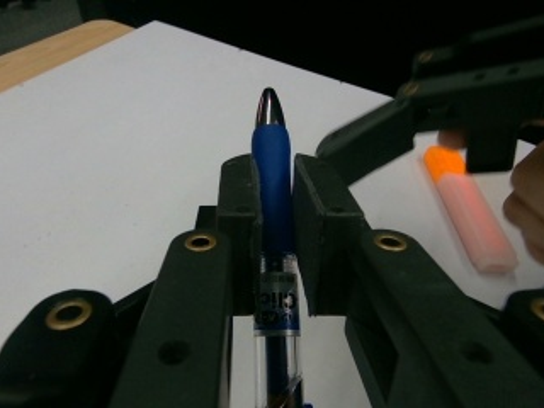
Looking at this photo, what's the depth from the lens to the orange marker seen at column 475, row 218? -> 26.1 centimeters
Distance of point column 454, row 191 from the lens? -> 28.2 centimeters
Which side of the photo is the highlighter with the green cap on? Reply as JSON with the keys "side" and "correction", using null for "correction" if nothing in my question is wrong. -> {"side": "right", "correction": "The highlighter's cap is orange, not green."}
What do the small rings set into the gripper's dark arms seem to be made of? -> They seem to be made of a brass-coloured metal.
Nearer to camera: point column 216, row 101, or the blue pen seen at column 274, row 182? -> The blue pen seen at column 274, row 182
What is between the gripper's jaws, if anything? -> A pen with a blue grip and a shiny metal tip is between the jaws.
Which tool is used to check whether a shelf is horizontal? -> A spirit level
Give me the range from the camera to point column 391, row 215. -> 27.2 centimeters
